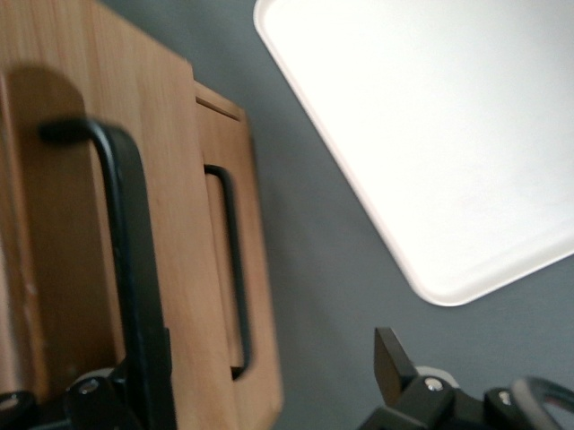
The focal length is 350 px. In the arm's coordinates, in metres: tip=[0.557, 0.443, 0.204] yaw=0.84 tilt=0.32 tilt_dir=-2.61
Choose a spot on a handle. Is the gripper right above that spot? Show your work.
Handle: pixel (216, 170)
Going straight down, the gripper lands at: (346, 257)
Error right in the image ≈ -0.084 m
Error up in the image ≈ 0.086 m
Image right, in the arm's axes = (cos(yaw), sin(yaw)) = (cos(0.84), sin(0.84)) = (0.667, 0.745)
Image up, in the arm's axes = (-sin(yaw), cos(yaw)) = (-0.745, 0.667)
Move = error right × image right + error up × image up = -0.084 × (0.667, 0.745) + 0.086 × (-0.745, 0.667) = (-0.120, -0.005) m
New position = tip + move = (0.557, 0.443) + (-0.120, -0.005) = (0.437, 0.438) m
Length of the move = √((-0.120)² + (-0.005)²) = 0.120 m
Lined up (within 0.02 m)? 0.120 ≥ 0.02, so no
